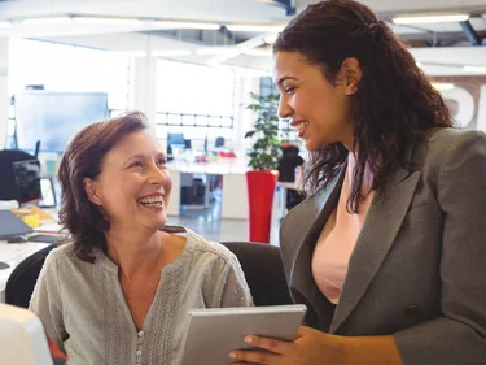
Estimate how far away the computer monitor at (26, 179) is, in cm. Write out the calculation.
Edge pixels: (25, 160), (30, 202)
Real size ≈ 33.0 cm
Size in the image = sqrt((30 - 25)^2 + (202 - 160)^2) = 42 px
Focal length ≈ 720 px
Depth = focal length * real size / size in the image = 720 * 33.0 / 42 = 565.7 cm
